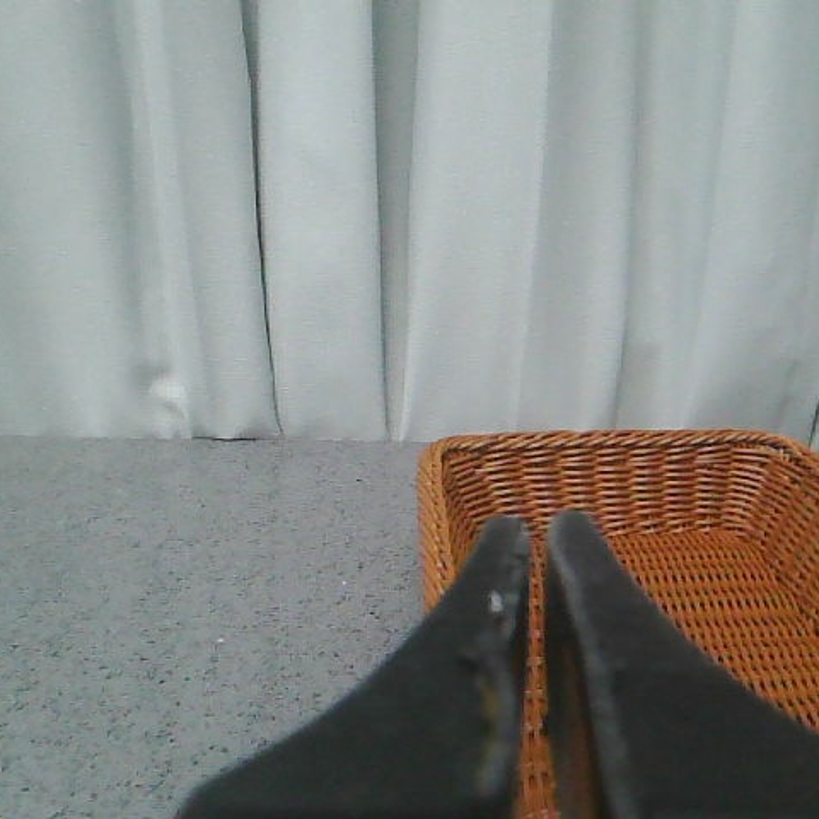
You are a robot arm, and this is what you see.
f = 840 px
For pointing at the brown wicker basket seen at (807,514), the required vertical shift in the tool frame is down.
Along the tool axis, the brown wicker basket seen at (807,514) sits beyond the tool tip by 32.9 cm.
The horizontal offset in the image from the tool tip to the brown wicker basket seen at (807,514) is 16.2 cm to the right.
